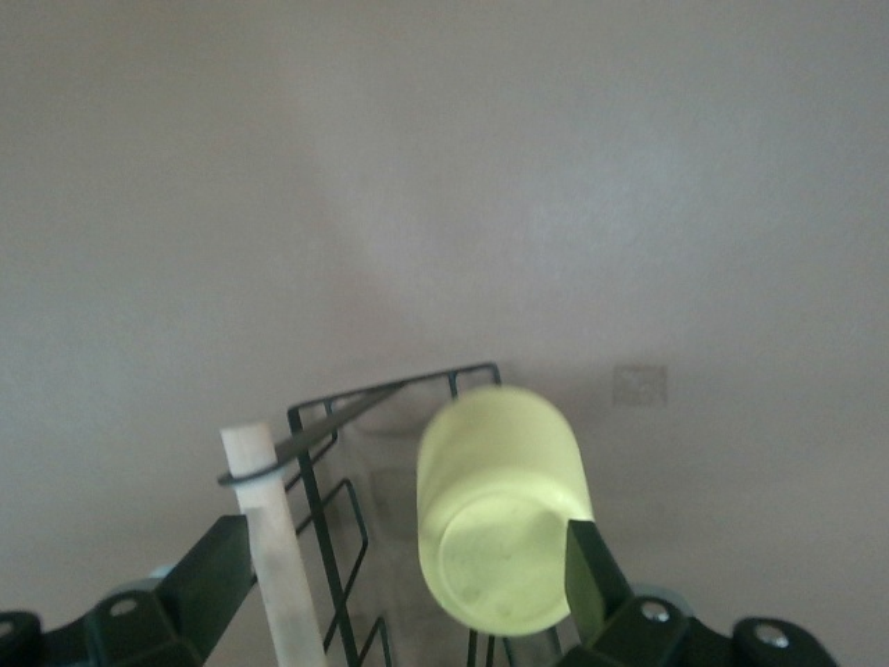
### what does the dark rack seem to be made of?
coated metal wire

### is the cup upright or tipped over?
tipped over

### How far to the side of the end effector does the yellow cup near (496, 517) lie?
right 25 mm

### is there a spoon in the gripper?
no, there's no spoon in view.

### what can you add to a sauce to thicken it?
a cornstarch slurry

